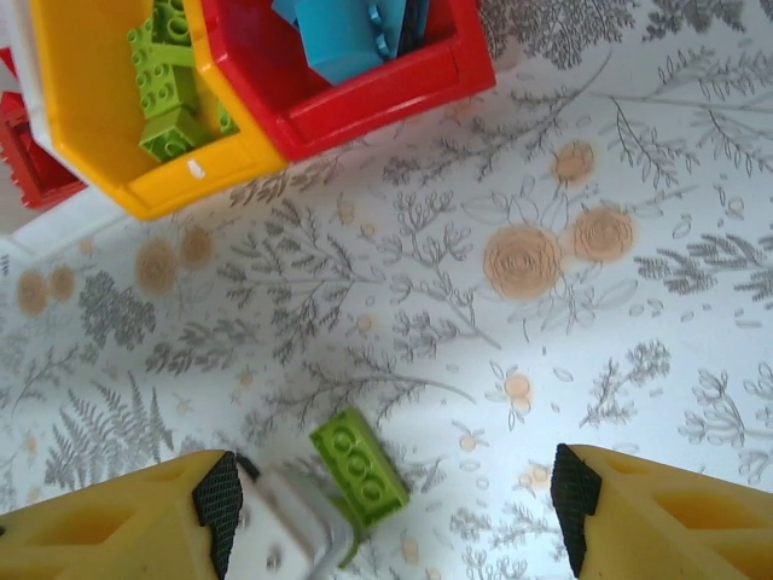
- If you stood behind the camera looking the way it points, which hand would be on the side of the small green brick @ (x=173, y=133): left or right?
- left
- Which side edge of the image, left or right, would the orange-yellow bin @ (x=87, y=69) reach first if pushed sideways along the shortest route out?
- left
